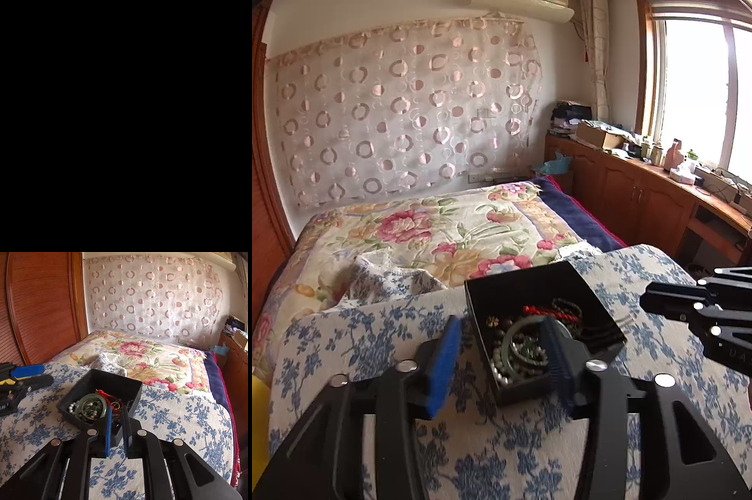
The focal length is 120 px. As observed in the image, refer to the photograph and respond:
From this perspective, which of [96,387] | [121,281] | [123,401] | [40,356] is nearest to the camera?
[123,401]

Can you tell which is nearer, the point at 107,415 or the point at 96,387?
the point at 107,415

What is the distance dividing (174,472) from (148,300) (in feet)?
6.58

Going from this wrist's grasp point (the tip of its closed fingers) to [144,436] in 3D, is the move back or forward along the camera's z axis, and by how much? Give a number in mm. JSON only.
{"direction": "back", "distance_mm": 54}

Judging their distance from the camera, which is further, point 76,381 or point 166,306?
point 166,306

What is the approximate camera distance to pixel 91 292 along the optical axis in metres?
1.70

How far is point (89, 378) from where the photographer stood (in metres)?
0.27

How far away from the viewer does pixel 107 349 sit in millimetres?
1091

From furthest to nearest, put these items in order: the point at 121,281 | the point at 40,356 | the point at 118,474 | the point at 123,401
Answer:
the point at 121,281 > the point at 40,356 > the point at 123,401 > the point at 118,474

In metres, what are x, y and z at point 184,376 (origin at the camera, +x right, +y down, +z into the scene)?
(0.444, -0.004, 0.788)

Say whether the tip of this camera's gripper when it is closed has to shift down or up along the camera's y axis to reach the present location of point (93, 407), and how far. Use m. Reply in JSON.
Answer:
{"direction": "down", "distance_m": 0.021}

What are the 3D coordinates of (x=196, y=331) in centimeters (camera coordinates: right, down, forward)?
(117.8, -73.9, 155.1)

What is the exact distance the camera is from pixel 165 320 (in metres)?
1.68

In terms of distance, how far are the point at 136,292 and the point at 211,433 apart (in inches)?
78.27

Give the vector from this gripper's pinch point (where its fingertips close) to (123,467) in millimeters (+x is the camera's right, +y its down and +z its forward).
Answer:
(9, 111, 27)

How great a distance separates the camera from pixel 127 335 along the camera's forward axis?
4.444ft

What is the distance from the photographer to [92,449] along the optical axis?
6.3 centimetres

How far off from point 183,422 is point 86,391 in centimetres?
23.2

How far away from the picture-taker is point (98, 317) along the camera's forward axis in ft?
6.58

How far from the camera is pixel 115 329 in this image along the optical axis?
205.9 cm

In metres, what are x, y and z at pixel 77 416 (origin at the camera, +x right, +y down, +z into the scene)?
(-0.093, 0.081, 0.213)

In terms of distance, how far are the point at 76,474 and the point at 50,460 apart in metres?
0.02

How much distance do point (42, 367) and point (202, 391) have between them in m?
0.82

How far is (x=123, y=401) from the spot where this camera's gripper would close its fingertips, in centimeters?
13.0

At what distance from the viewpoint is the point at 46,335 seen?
84.1 cm

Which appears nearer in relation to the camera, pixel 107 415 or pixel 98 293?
pixel 107 415

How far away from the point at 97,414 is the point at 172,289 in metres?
1.96
